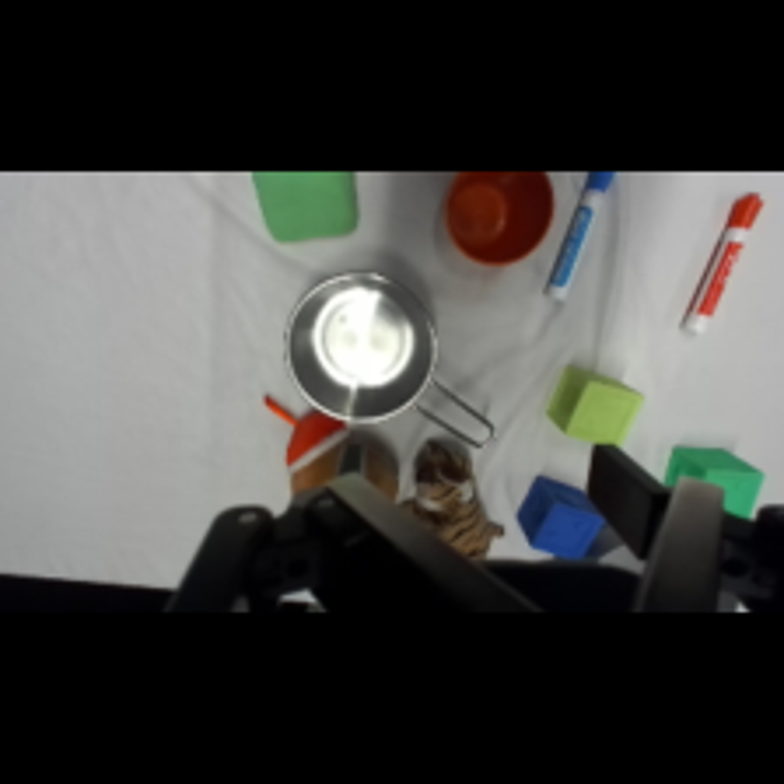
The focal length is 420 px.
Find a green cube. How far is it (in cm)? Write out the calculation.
Position in the image: (589, 407)
Edge pixels: (577, 438), (607, 379)
Size in the image = sqrt((607 - 577)^2 + (438 - 379)^2) = 66 px
Physical size ≈ 5.9 cm
Distance from the camera = focal length * physical size / size in the image = 420 * 5.9 / 66 = 37.5 cm
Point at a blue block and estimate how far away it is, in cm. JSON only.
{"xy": [558, 519], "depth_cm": 41.5}
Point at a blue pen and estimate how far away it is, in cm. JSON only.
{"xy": [565, 271], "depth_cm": 37.7}
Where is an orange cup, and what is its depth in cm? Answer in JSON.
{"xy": [495, 218], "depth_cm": 37.7}
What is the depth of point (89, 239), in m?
0.382
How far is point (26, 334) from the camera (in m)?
0.406
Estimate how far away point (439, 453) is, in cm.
42.1
